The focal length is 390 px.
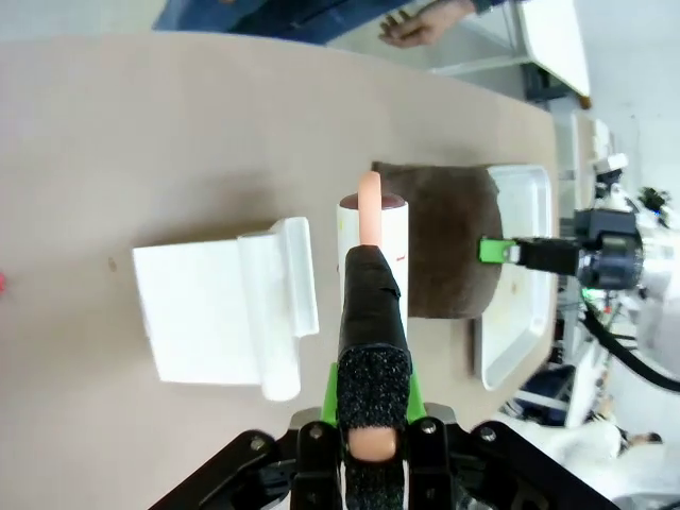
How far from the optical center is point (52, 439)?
0.674ft

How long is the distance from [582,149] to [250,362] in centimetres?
191.5

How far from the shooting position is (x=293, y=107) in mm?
322

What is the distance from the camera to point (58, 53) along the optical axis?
0.610 feet

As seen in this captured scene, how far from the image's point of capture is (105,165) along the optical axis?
0.225 m

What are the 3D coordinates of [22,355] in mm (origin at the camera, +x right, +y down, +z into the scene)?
(-217, 65, 194)

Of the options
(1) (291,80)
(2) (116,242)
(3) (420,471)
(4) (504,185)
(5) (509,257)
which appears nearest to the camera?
(3) (420,471)

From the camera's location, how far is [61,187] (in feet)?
0.676

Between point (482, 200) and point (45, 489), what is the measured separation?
48.6 centimetres

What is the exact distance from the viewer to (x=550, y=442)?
2.413 feet

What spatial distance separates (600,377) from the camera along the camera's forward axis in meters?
2.256

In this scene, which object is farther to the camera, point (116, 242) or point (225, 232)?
point (225, 232)

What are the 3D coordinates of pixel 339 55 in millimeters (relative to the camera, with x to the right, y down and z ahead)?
(-1, -205, 348)

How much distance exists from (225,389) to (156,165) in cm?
18.9

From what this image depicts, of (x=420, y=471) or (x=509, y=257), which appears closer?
(x=420, y=471)

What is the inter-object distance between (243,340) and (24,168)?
0.627ft

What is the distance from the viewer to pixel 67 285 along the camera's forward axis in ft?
0.708

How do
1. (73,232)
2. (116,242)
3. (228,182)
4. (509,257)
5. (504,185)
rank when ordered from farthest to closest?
(504,185), (509,257), (228,182), (116,242), (73,232)

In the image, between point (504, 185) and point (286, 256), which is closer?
point (286, 256)

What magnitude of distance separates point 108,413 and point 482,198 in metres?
0.397

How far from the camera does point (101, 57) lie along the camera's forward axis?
0.208m

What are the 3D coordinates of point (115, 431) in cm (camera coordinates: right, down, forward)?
(-17.3, 13.1, 24.0)

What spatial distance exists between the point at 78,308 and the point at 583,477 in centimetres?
90.4
